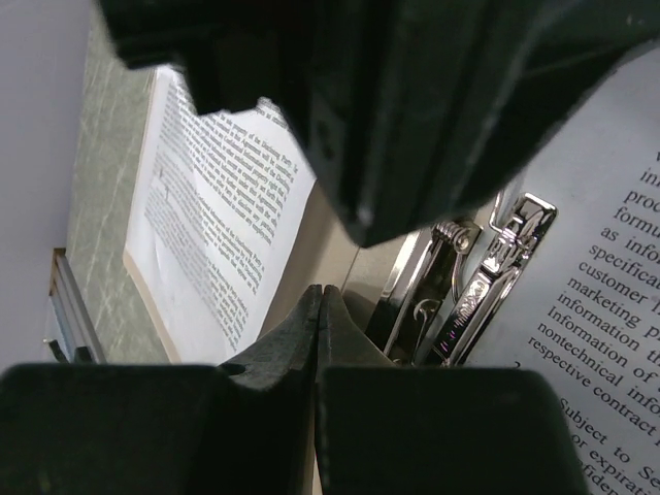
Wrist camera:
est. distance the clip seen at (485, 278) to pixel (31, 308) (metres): 0.670
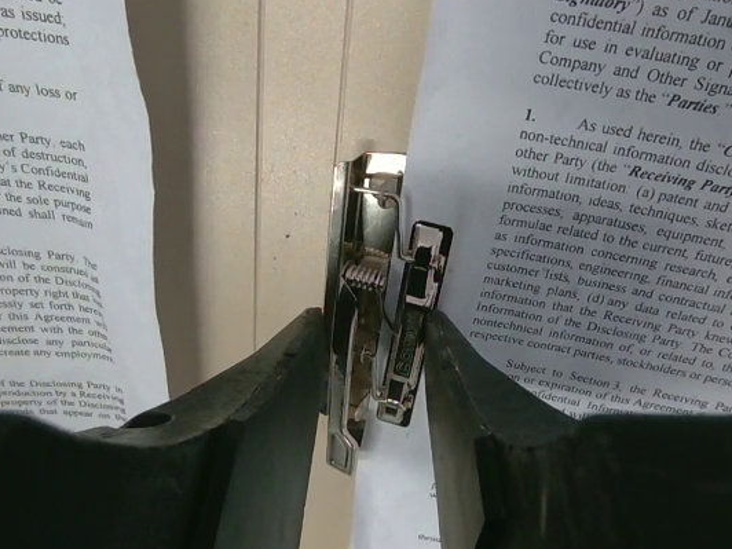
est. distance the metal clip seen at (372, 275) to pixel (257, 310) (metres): 0.042
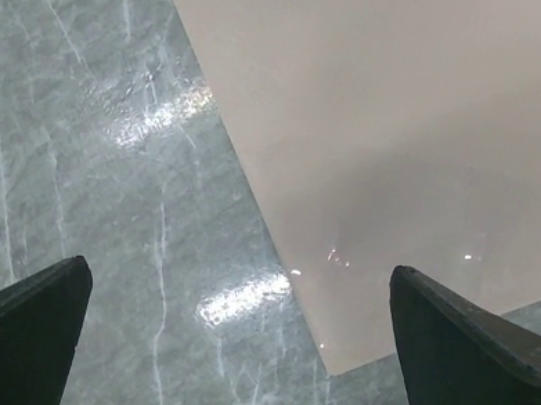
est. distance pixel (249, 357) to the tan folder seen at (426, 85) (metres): 0.212
